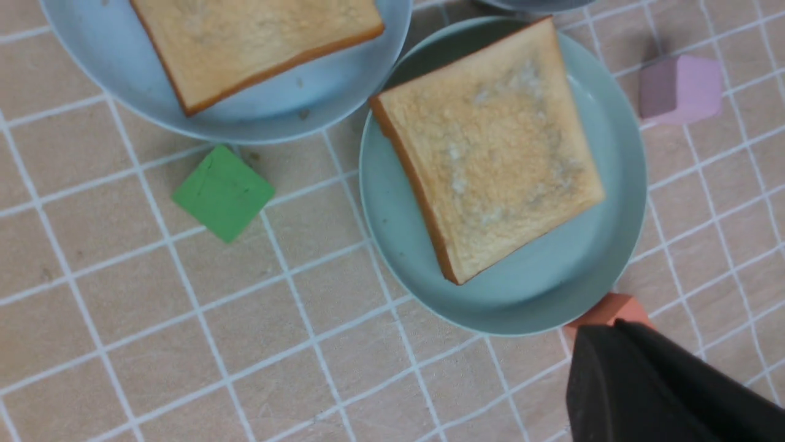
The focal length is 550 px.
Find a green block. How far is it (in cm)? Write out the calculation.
Pixel: (224, 192)
Edges: (195, 168), (252, 219)
Apparent span = sqrt((252 - 195)**2 + (219 - 168)**2) = 76 px
Real span ~ 3.6 cm
Depth = focal length * real span / apparent span = 550 * 3.6 / 76 = 26.1 cm
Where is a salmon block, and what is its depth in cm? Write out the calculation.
Pixel: (614, 310)
Edges: (562, 329), (643, 308)
Apparent span = sqrt((643 - 562)**2 + (329 - 308)**2) = 84 px
Real span ~ 4.9 cm
Depth = focal length * real span / apparent span = 550 * 4.9 / 84 = 32.1 cm
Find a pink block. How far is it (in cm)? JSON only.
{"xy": [681, 89], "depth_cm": 35.0}
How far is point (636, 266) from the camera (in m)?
0.374
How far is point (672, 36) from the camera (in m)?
0.396
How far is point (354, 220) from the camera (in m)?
0.319
